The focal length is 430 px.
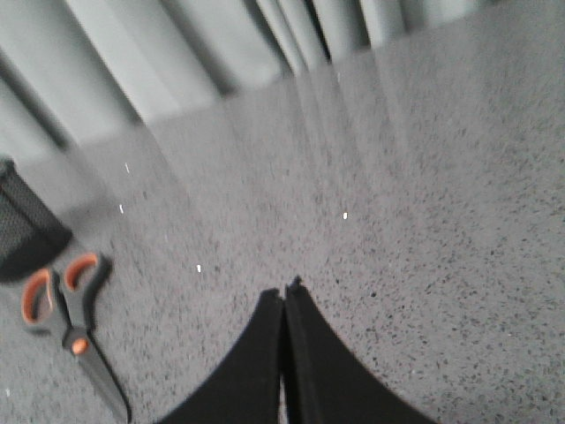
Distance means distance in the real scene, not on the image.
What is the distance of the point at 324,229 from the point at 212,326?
108 mm

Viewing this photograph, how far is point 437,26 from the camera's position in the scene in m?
0.575

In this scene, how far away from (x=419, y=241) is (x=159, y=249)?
0.226m

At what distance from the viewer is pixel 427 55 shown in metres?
0.511

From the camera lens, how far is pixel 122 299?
0.350 m

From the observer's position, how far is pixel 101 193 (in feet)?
1.728

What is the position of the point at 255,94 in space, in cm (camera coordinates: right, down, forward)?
(-4.3, -15.5, 61.8)

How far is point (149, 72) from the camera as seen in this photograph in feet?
2.048

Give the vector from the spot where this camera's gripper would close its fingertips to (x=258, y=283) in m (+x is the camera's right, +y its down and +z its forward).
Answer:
(-0.020, 0.026, 0.192)

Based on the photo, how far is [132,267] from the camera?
1.247 feet

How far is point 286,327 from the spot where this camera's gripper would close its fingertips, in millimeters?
27

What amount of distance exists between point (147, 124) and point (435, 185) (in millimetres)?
482

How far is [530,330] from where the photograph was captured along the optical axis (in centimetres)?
21.6

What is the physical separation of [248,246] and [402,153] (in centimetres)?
15.3

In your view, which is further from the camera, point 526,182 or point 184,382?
point 526,182

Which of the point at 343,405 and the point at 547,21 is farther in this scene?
the point at 547,21

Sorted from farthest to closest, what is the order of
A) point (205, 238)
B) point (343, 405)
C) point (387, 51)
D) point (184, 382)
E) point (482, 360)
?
point (387, 51), point (205, 238), point (184, 382), point (482, 360), point (343, 405)

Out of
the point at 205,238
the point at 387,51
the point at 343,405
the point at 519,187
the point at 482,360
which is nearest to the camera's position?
the point at 343,405

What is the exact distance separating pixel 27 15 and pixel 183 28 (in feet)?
0.681

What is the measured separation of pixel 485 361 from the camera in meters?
0.212

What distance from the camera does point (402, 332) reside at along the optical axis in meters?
0.239

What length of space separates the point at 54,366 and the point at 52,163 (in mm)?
435

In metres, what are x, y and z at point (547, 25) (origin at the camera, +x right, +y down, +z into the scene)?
(0.279, -0.189, 0.463)

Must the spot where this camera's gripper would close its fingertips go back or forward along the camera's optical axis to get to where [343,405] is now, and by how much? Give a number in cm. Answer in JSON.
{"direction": "back", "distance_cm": 5.3}

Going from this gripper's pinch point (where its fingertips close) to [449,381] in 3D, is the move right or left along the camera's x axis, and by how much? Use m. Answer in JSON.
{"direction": "right", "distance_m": 0.079}

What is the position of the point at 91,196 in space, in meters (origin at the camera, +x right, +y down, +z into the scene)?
(-0.237, -0.008, 0.529)

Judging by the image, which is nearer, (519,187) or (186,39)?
(519,187)
